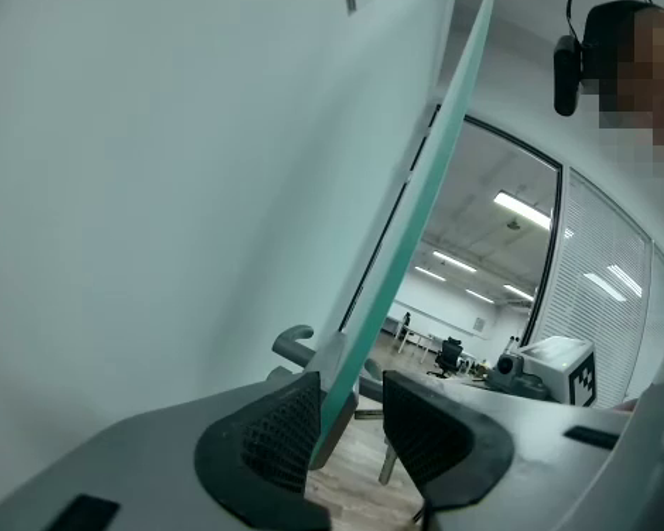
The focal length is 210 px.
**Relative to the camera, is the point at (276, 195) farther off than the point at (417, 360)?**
no

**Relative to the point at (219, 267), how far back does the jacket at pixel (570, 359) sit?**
no jacket visible

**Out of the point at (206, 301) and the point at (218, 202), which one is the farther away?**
the point at (206, 301)

